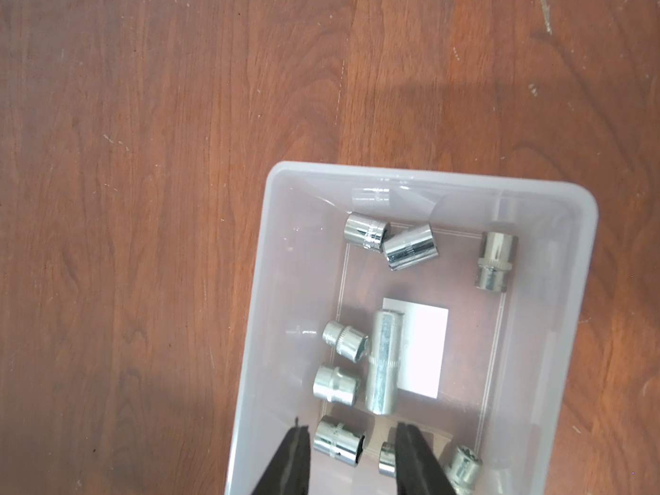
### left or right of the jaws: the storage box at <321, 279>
Left

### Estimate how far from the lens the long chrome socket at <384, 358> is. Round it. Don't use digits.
Eighteen centimetres

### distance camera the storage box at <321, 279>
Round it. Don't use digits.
Seventeen centimetres

